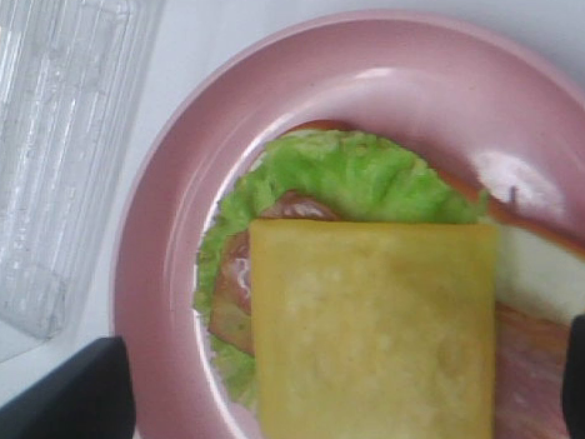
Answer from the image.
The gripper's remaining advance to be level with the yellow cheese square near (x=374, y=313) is 8.0 centimetres.
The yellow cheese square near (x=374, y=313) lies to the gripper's right.
